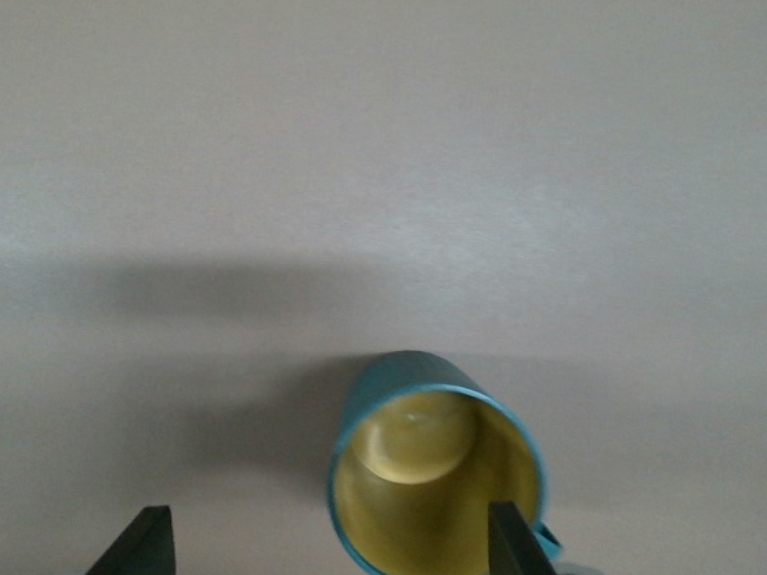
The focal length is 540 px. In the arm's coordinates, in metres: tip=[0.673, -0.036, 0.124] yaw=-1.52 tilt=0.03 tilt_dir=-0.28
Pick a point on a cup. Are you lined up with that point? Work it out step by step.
Cup: at (430, 448)
Spot straight below the gripper: (338, 459)
Offset right in the image ≈ 0.046 m
Offset up in the image ≈ -0.023 m (measured parallel to the ground, though from here the point appears above the landing spot)
Image right, in the arm's axes = (cos(yaw), sin(yaw)) = (cos(-1.52), sin(-1.52)) = (0.051, -0.999)
Image up, in the arm's axes = (-sin(yaw), cos(yaw)) = (0.999, 0.051)
Move = offset right × image right + offset up × image up = 0.046 × (0.051, -0.999) + (-0.023) × (0.999, 0.051) = (-0.021, -0.047) m
New position = tip + move = (0.673, -0.036) + (-0.021, -0.047) = (0.652, -0.083) m
Distance to move = √((-0.021)² + (-0.047)²) = 0.051 m
Lined up (within 0.02 m)? 0.051 ≥ 0.02, so no
